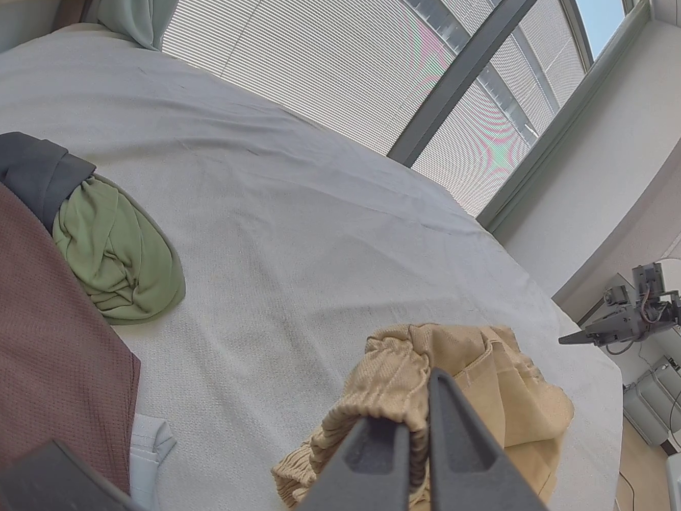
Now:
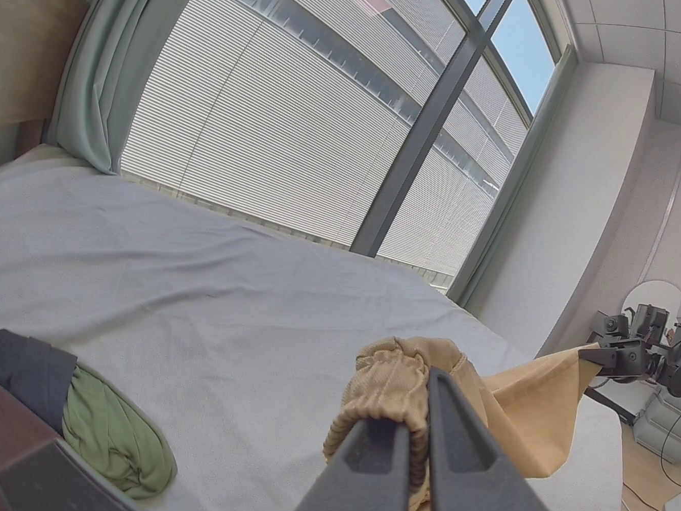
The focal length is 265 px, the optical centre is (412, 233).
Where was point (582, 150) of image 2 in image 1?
[636, 109]
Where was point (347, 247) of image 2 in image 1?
[382, 155]
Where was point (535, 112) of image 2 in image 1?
[596, 57]
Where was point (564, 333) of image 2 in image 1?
[577, 289]
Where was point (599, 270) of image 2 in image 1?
[625, 235]
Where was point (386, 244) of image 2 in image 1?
[422, 160]
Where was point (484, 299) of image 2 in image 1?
[508, 237]
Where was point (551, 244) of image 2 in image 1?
[586, 195]
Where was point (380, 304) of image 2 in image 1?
[415, 205]
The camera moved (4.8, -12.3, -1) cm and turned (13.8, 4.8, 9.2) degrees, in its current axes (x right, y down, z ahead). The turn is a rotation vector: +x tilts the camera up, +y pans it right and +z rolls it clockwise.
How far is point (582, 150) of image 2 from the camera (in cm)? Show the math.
Match in image 1: (636, 109)
Lens distortion: too large to triangulate
Depth ≈ 199.8 cm
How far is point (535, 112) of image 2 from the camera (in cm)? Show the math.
Match in image 1: (596, 57)
Lens distortion: too large to triangulate
Depth ≈ 218.6 cm
